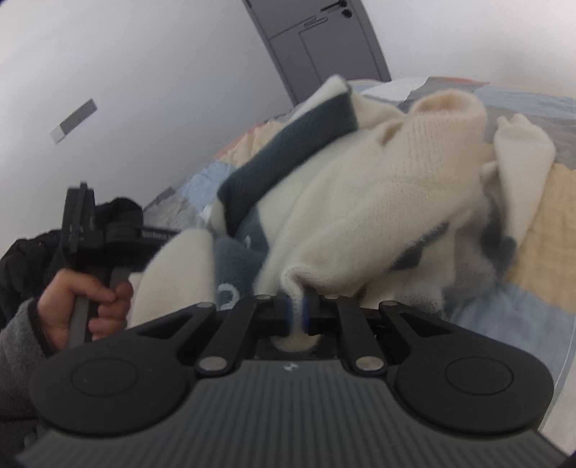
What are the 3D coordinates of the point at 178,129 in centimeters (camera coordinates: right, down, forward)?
(-71.8, -61.8, 149.6)

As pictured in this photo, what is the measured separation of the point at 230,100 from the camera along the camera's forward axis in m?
1.614

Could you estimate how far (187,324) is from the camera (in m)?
0.074

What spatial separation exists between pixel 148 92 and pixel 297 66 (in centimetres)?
97.4

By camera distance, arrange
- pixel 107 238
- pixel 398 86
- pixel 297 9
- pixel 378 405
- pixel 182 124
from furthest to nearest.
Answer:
pixel 182 124
pixel 297 9
pixel 398 86
pixel 107 238
pixel 378 405

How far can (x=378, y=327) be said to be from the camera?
85 mm

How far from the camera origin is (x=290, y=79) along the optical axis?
167.1 cm

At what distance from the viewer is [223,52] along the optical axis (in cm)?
146.9

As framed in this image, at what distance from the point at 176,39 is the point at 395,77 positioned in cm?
134.8

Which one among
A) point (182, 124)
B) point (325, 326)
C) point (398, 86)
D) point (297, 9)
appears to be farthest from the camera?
point (182, 124)

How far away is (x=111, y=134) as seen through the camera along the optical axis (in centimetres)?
127.7

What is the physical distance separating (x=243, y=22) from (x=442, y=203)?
79.00 inches

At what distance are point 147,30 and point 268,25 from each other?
0.803 m

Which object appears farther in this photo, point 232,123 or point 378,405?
point 232,123

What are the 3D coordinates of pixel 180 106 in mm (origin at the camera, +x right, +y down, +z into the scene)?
(-701, -762, 1454)

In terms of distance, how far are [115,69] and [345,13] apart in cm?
136.0

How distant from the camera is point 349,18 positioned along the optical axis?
103.3cm

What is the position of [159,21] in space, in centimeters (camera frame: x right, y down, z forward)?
(-84.5, -132.2, 116.4)

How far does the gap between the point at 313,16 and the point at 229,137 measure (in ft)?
3.161

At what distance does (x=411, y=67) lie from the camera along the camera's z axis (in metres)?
1.022

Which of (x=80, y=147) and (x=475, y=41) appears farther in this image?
(x=80, y=147)

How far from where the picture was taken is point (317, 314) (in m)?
0.095
